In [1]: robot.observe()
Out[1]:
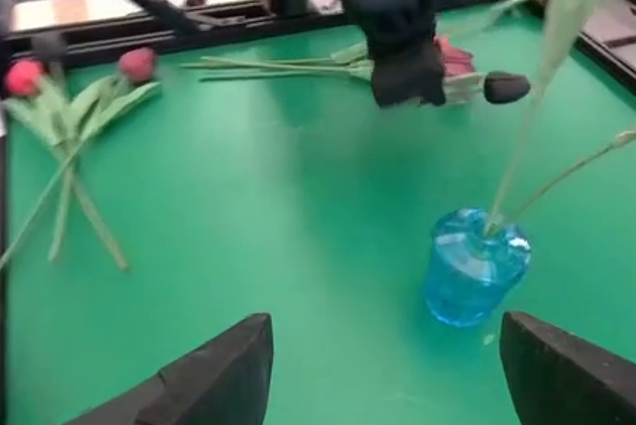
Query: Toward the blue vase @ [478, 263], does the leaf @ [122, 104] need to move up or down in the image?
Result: Down
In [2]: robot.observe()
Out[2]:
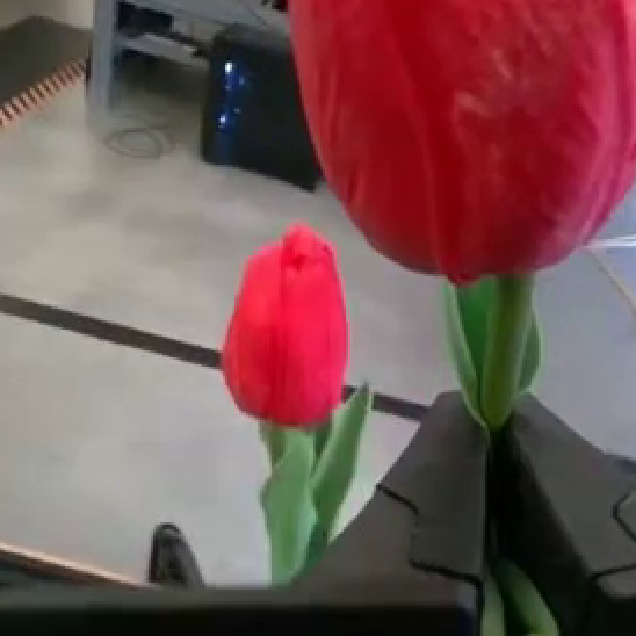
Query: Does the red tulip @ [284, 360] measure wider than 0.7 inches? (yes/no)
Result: Yes
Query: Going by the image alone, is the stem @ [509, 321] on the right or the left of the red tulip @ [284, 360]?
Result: Right
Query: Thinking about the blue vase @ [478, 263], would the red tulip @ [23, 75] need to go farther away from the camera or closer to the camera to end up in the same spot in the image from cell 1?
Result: Closer
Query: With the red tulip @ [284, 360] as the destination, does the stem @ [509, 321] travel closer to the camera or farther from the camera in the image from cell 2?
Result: Farther
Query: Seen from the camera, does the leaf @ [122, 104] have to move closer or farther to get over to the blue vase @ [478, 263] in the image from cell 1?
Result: Closer
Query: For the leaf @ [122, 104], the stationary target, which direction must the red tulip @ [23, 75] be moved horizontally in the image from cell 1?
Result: Right
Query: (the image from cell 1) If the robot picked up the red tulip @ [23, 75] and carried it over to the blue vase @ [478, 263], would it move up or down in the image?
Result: Down
